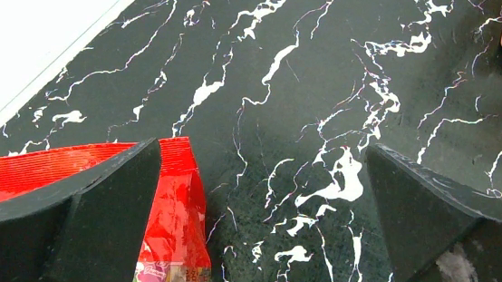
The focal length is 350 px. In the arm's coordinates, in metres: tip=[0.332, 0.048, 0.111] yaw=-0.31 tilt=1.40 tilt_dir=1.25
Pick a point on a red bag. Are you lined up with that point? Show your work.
Red bag: pixel (172, 271)
Spot straight below the gripper: (257, 212)
Offset right in the image ≈ -0.041 m
Offset up in the image ≈ -0.043 m
Image right, in the arm's axes = (cos(yaw), sin(yaw)) = (cos(-0.31), sin(-0.31)) = (0.952, -0.305)
Image up, in the arm's axes = (-sin(yaw), cos(yaw)) = (0.305, 0.952)
Move = offset right * image right + offset up * image up = -0.041 * (0.952, -0.305) + (-0.043) * (0.305, 0.952) = (-0.052, -0.028) m
Goal = tip + move = (0.332, 0.048) + (-0.052, -0.028) = (0.280, 0.020) m
Length of the move = sqrt((-0.052)^2 + (-0.028)^2) = 0.059 m
Lined up (within 0.02 m)? 0.059 >= 0.02, so no
